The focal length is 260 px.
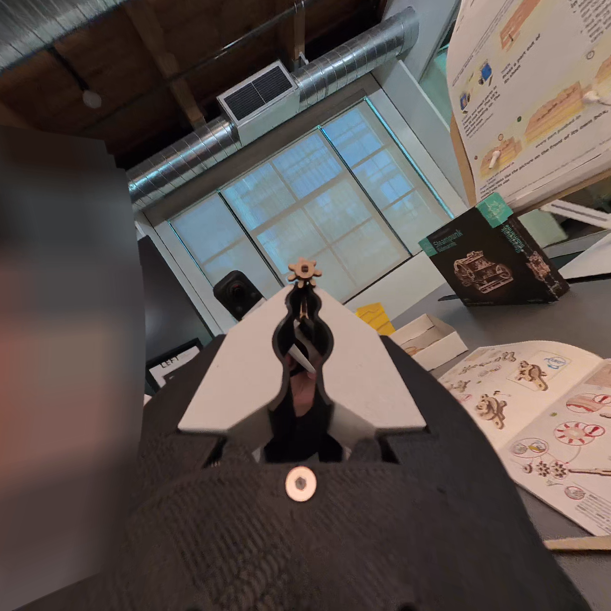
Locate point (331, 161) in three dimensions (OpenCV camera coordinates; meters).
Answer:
(0.329, -1.844, 3.290)

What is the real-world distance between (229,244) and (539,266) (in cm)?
317.6

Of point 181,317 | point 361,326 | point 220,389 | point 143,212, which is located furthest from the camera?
point 143,212

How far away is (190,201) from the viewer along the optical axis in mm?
3116

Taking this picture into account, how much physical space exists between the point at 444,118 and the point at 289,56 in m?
1.877

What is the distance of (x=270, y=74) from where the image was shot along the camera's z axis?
2330mm

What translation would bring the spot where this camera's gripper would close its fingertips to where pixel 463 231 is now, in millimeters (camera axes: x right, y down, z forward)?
(255, -105, 257)

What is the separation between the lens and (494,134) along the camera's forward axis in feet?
1.297

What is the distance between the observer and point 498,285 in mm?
421

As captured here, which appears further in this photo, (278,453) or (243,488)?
(278,453)

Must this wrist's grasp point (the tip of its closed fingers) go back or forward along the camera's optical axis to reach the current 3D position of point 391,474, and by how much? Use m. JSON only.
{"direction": "back", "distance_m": 0.102}

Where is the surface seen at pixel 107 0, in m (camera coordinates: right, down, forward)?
(-0.977, -1.503, 1.265)

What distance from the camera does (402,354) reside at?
86 millimetres

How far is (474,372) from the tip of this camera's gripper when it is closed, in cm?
26.6

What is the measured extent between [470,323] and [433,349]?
0.126m

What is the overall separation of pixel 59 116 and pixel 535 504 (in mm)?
3439

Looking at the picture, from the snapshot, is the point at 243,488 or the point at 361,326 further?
the point at 361,326

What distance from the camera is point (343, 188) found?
327.5 centimetres

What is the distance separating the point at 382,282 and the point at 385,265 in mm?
251

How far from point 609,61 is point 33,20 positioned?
2117 mm

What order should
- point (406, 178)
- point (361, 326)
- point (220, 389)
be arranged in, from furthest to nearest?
point (406, 178) → point (361, 326) → point (220, 389)

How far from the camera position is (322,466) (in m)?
0.053

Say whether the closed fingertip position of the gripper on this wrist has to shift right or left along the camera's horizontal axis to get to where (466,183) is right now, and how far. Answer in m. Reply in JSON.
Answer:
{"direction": "right", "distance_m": 0.301}

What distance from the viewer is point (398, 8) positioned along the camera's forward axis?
2676 millimetres

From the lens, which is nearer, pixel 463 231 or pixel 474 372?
pixel 474 372

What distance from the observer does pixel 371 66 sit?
2.651 meters

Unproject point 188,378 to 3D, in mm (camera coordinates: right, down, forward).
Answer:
(-35, 22, 77)
